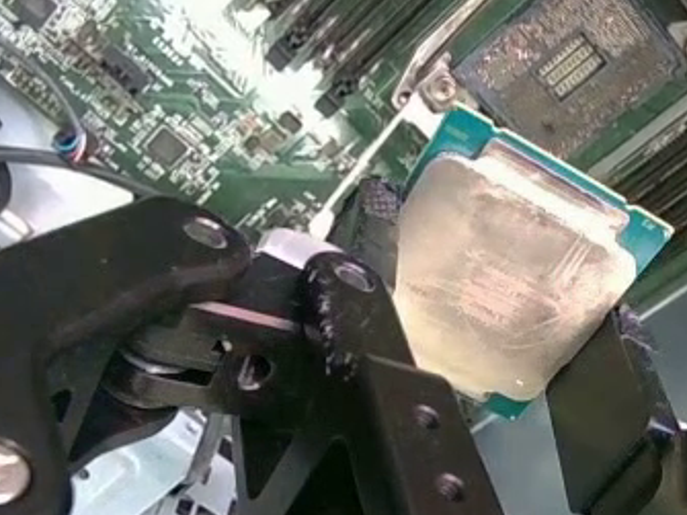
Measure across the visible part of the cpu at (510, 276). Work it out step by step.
Physical size ~ 4.2 cm
Endpoints: (399, 210), (597, 327)
Size in pixels = sqrt((597 - 399)**2 + (327 - 210)**2) = 230 px
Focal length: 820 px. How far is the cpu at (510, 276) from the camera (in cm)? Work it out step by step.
Distance from the camera = focal length * physical size / size in pixels = 820 * 4.2 / 230 = 15.0 cm
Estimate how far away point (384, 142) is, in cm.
28.1
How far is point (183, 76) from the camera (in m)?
0.27
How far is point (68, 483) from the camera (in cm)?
6.5
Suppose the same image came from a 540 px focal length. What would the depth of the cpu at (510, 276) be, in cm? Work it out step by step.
Distance from the camera = focal length * physical size / size in pixels = 540 * 4.2 / 230 = 9.9 cm
